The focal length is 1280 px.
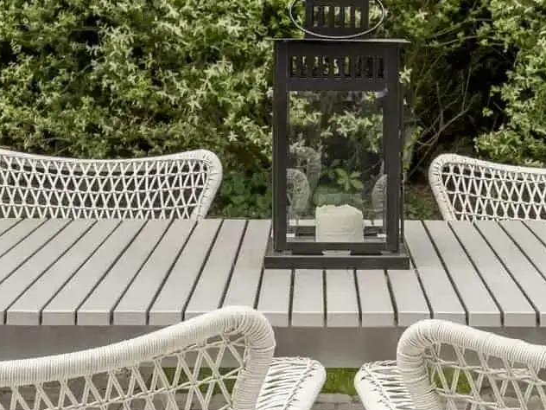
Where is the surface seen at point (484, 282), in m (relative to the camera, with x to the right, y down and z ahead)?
(0.34, 0.13, 2.06)

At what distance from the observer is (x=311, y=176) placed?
223 cm

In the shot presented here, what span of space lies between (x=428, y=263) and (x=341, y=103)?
1.08ft

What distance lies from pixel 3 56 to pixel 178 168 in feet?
9.84

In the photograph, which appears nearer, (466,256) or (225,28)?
(466,256)

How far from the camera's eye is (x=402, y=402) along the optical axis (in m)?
1.89

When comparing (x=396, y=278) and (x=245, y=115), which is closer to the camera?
(x=396, y=278)

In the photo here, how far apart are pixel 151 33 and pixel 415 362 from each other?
14.4 ft

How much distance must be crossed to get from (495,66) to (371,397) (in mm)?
4406

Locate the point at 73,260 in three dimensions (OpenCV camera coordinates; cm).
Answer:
(-36, 10, 231)

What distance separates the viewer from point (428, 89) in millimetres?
6048

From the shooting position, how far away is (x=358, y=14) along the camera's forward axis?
2707 mm

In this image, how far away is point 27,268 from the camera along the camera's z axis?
2217mm

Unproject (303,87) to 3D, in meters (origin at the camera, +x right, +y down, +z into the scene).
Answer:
(0.05, -0.20, 2.17)

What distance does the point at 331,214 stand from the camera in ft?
7.30

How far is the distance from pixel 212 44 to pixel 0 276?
3524mm

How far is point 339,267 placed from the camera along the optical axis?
2.20 meters

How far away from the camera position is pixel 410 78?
5862mm

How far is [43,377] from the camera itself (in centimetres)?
132

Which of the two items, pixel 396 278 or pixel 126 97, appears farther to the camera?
pixel 126 97

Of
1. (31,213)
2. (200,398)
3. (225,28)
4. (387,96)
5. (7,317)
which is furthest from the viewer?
(225,28)

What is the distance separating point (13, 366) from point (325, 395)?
249 centimetres

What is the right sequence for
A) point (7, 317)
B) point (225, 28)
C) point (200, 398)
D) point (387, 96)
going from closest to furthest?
point (200, 398) → point (7, 317) → point (387, 96) → point (225, 28)
